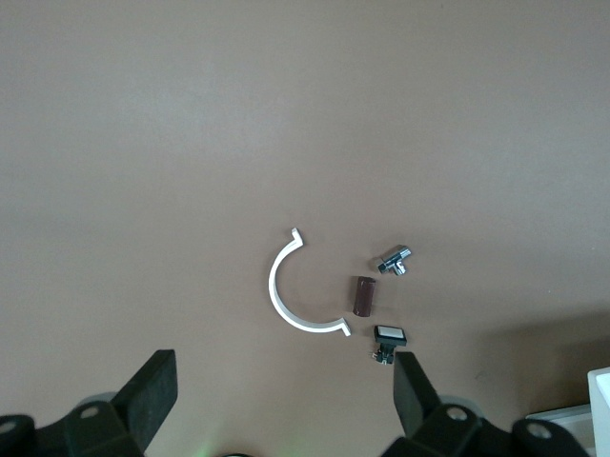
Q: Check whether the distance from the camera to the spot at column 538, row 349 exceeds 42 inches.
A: no
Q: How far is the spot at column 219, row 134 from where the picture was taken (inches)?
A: The depth is 23.5 inches.
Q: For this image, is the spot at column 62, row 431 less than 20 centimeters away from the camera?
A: yes
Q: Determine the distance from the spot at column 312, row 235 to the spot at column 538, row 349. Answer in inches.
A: Estimated: 17.5 inches.
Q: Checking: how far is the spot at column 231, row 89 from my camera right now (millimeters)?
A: The depth is 585 millimeters.
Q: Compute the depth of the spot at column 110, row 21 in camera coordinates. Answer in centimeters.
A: I'd estimate 57.4 centimeters.
